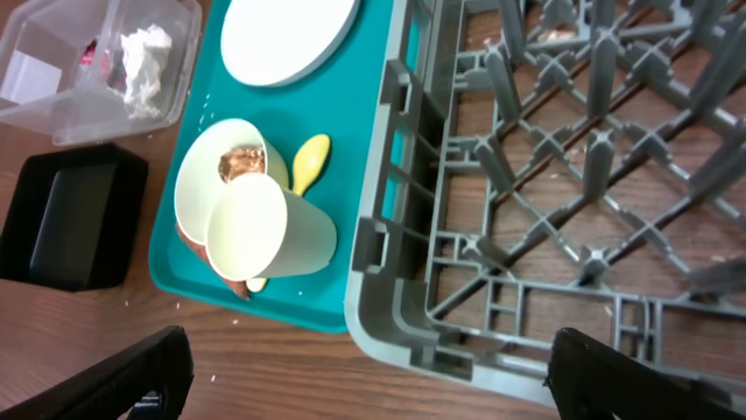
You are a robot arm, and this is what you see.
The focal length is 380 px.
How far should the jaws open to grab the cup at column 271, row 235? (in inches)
Close to 2.7 inches.

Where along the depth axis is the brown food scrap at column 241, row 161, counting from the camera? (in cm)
The camera is 37.4 centimeters from the brown food scrap at column 241, row 161.

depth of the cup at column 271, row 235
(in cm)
Its depth is about 25.7 centimeters.

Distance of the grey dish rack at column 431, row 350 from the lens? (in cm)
Somewhere near 19.0 centimeters.

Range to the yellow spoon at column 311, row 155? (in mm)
Roughly 347 millimeters from the viewpoint.

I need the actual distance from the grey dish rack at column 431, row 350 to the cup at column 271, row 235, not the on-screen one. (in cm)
Straight line: 13.0 centimeters.

